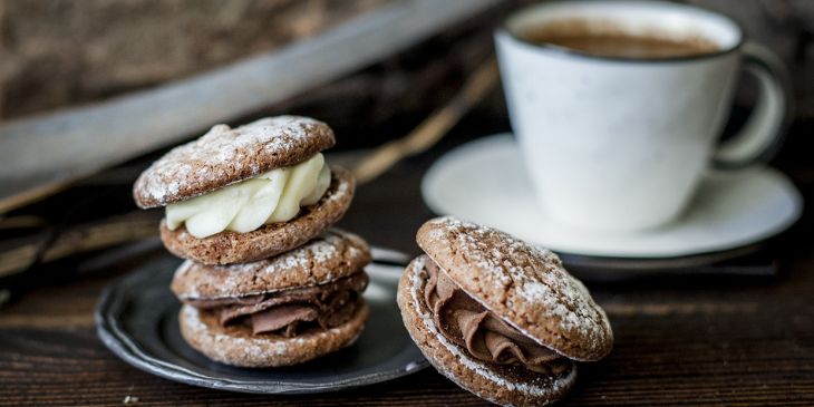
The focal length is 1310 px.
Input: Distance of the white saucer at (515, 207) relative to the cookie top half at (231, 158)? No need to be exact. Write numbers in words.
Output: nineteen centimetres
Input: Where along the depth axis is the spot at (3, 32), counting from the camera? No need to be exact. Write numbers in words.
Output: sixty centimetres
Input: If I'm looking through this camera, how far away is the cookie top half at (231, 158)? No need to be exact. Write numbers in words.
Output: forty-two centimetres
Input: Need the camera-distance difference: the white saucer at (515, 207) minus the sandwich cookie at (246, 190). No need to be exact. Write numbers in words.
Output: fifteen centimetres
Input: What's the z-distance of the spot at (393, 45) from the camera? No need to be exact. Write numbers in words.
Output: sixty-two centimetres
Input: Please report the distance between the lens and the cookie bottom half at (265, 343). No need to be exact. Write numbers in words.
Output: forty-three centimetres
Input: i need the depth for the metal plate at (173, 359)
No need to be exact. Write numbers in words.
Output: forty-four centimetres
